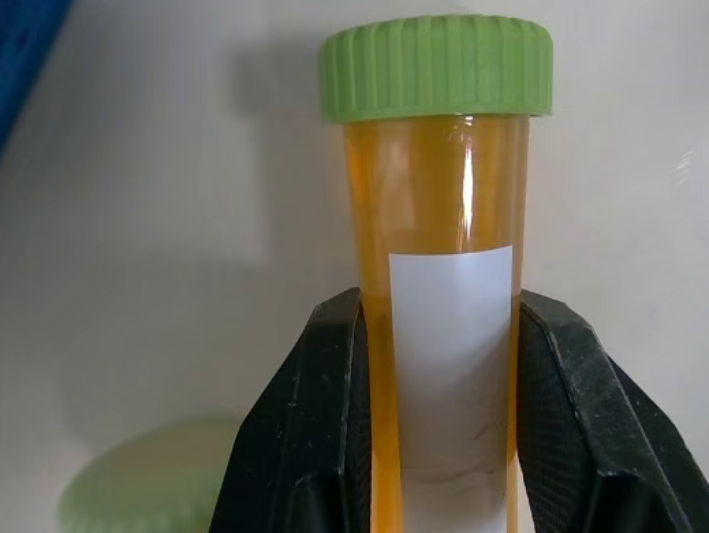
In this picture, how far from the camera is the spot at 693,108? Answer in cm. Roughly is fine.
around 9 cm
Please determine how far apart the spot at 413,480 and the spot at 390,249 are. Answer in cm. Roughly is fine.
around 4 cm
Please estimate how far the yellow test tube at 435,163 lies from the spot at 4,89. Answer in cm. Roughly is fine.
around 8 cm
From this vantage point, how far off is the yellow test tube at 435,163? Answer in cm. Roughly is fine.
around 7 cm
